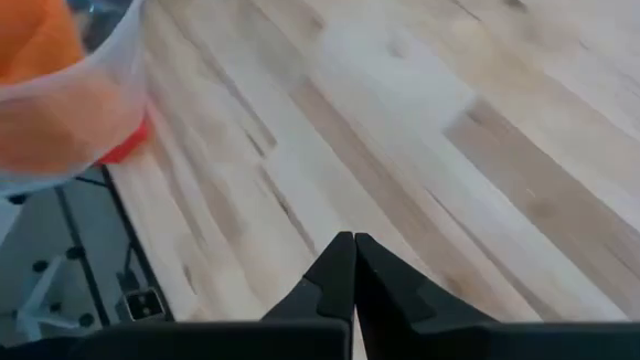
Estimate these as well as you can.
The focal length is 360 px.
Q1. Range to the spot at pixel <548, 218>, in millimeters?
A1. 269 millimeters

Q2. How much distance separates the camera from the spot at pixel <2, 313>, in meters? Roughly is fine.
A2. 2.02 meters

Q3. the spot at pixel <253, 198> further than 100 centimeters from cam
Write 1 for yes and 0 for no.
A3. 0

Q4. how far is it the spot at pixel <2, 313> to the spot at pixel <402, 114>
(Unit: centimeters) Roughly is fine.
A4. 266 centimeters

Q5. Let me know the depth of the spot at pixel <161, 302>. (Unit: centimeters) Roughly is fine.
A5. 48 centimeters

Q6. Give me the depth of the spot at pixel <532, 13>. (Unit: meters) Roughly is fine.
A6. 0.29 meters

